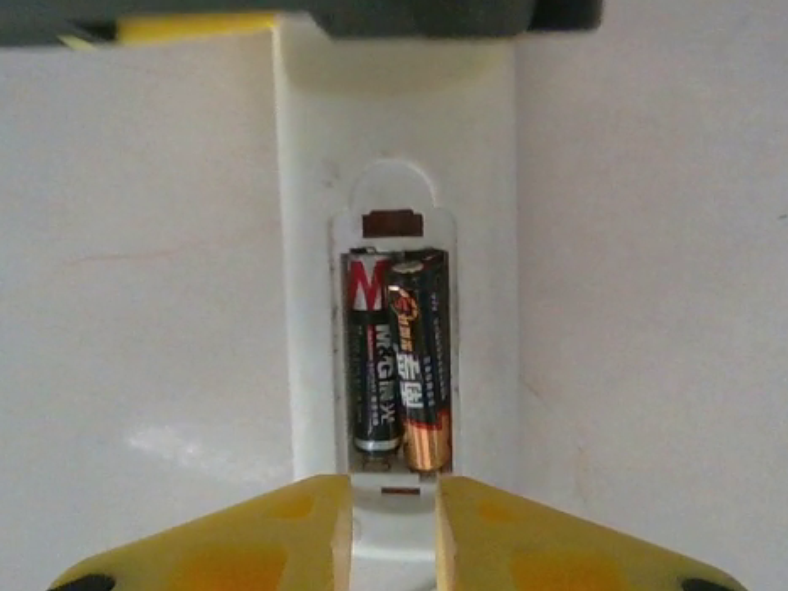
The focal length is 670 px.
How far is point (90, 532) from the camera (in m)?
0.173
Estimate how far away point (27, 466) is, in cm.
17.4
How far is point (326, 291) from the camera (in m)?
0.137
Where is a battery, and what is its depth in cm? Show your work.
Location: (372, 355)
Opposite edges: (369, 252), (377, 458)
Apparent size = √((377 - 369)² + (458 - 252)²) = 206 px
Physical size ≈ 4.3 cm
Depth = focal length × physical size / apparent size = 670 × 4.3 / 206 = 14.0 cm
